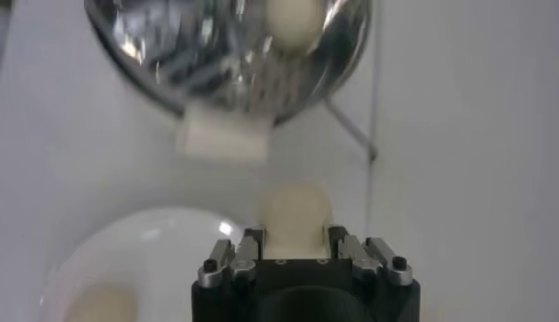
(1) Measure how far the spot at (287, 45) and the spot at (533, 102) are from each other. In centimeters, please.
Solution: 80.7 cm
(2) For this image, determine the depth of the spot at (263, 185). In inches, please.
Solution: 19.3 in
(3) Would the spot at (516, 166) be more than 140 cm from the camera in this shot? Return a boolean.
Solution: false
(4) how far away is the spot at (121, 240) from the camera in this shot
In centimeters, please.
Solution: 39.5 cm
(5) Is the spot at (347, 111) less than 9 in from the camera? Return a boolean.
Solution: false
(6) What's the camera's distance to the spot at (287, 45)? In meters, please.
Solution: 0.326 m
